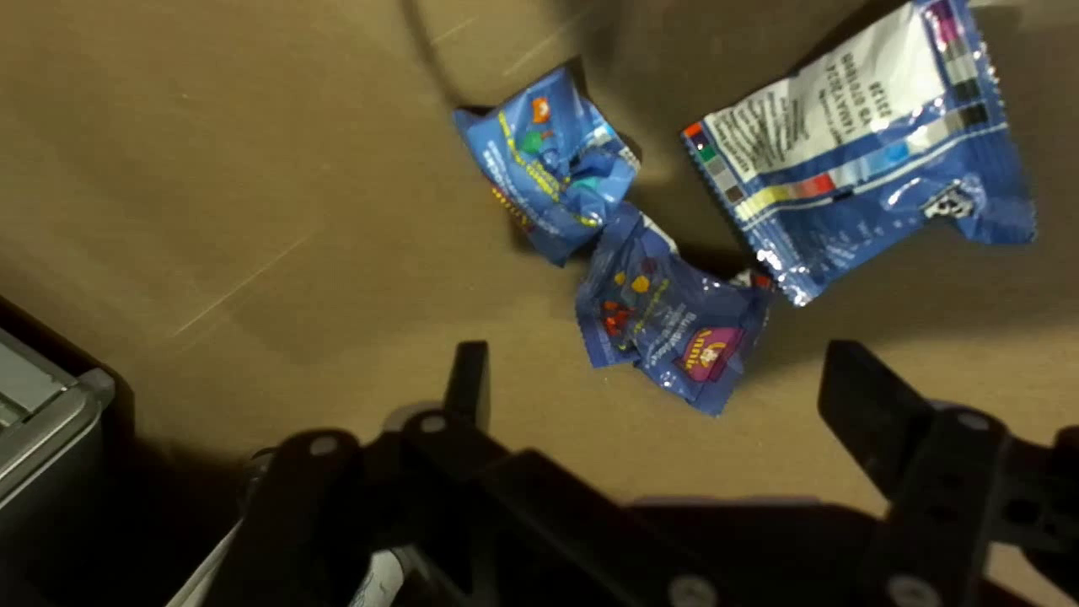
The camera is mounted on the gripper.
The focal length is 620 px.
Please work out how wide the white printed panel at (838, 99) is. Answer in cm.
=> Roughly 2.4 cm.
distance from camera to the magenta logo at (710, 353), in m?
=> 0.225 m or so.
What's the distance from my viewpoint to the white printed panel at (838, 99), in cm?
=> The camera is 16.3 cm from the white printed panel at (838, 99).
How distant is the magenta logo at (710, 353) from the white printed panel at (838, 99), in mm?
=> Close to 96 mm.
